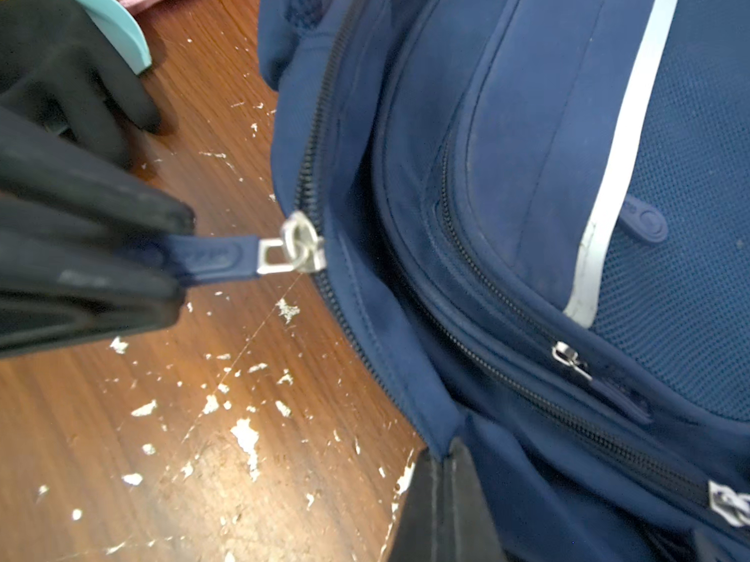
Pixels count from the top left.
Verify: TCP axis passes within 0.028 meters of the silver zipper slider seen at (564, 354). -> no
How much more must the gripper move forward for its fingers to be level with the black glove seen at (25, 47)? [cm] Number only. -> 17.3
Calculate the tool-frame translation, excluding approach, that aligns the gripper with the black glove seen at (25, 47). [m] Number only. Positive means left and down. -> [0.237, -0.111]
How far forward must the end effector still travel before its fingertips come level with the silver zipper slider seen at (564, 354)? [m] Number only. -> 0.031
